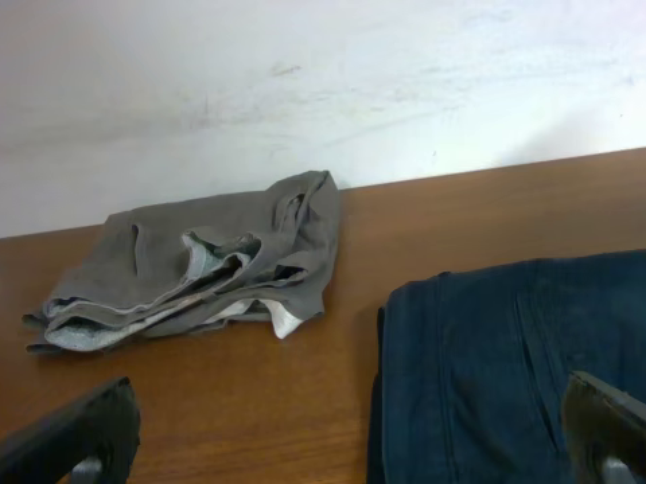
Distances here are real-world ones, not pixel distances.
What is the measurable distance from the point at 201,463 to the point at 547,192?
1.566 ft

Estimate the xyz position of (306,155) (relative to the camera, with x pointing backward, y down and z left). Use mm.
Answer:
(-602, -119, 22)

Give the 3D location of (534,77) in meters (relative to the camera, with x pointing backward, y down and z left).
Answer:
(-0.551, -0.216, -0.277)

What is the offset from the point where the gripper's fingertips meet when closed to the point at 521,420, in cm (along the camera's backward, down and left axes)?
(-15.4, 7.2, -11.2)

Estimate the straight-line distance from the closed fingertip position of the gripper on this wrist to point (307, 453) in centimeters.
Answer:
21.0

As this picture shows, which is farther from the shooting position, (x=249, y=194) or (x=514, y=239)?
(x=249, y=194)

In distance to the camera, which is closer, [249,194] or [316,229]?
[316,229]

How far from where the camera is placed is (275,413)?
311 millimetres

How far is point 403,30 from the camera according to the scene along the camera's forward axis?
1.726 ft

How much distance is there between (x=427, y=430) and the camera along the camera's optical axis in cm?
25.8

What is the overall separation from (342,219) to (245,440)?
308 mm

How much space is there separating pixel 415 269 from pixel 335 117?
251 mm

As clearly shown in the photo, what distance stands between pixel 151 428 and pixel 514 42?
57.0 centimetres

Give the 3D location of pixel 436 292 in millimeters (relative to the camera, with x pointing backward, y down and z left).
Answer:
(-347, 41, -92)

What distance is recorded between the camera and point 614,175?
21.14 inches

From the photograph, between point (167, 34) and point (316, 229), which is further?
point (167, 34)

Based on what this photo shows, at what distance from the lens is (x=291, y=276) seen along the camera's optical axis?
404 mm

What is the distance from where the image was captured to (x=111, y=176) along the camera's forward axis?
61.8cm

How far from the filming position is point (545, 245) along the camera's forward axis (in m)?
0.431

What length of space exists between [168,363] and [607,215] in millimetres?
469

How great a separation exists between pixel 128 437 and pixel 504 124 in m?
0.600

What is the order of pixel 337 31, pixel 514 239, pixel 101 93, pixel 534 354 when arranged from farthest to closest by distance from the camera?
1. pixel 101 93
2. pixel 337 31
3. pixel 514 239
4. pixel 534 354

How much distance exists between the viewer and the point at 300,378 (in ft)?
1.098

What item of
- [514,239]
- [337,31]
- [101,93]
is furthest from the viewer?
[101,93]

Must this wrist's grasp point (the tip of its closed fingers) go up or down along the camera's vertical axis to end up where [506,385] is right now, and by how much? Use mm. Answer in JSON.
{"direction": "down", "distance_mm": 57}

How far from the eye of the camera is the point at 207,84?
21.95 inches

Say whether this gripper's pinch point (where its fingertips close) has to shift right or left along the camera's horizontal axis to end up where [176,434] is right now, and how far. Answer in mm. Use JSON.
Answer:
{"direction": "left", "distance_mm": 106}
